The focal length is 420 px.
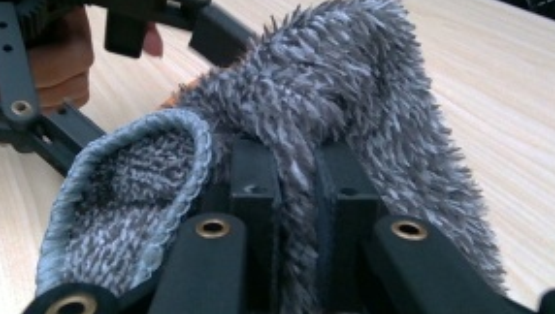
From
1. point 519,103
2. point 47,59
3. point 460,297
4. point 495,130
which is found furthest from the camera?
point 519,103

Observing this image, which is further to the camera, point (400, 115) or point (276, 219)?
point (400, 115)

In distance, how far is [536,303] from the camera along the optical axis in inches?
8.90

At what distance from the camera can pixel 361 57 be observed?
0.097 m

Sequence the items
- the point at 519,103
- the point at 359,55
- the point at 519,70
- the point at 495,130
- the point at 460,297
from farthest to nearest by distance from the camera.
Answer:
the point at 519,70 → the point at 519,103 → the point at 495,130 → the point at 359,55 → the point at 460,297

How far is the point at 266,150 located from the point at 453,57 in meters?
0.374

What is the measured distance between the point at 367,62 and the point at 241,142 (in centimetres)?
3.5

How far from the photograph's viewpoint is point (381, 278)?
6.5 cm

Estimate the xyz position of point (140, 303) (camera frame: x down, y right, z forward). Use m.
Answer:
(0.023, -0.021, 0.065)

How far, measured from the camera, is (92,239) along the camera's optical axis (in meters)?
0.092

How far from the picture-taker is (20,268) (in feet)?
0.706

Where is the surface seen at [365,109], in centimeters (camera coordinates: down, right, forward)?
(-1.1, 2.0, 9.8)

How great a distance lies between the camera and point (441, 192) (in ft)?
0.339

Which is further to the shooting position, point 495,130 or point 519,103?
point 519,103

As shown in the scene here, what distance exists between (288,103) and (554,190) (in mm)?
265

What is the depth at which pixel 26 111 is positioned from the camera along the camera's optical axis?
0.126 meters

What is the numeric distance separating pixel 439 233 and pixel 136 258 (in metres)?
0.059

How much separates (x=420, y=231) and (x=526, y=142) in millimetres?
298

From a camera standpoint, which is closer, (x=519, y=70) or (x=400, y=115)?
(x=400, y=115)

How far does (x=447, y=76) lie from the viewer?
382 millimetres

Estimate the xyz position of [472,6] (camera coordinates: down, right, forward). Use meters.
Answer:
(-0.177, 0.227, 0.500)

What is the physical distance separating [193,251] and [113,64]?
13.55 inches

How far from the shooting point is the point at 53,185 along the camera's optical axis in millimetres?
259
